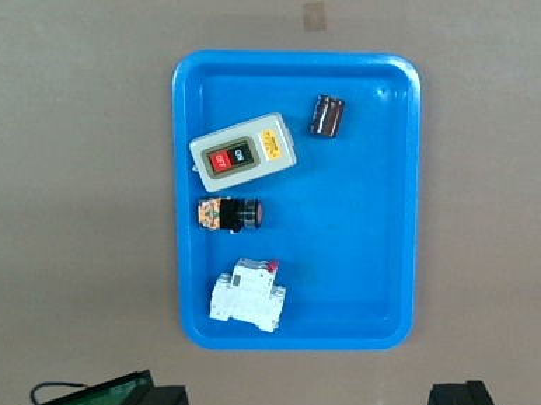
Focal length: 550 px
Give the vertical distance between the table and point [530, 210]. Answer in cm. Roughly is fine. About 0 cm
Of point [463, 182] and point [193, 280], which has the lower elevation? Point [463, 182]
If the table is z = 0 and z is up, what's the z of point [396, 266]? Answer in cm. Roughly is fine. About 2 cm
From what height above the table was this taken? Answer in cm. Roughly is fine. About 62 cm
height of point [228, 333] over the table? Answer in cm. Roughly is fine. About 3 cm
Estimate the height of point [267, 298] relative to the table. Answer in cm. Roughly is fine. About 4 cm
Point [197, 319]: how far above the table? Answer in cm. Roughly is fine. About 3 cm
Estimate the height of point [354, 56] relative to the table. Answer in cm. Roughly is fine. About 3 cm
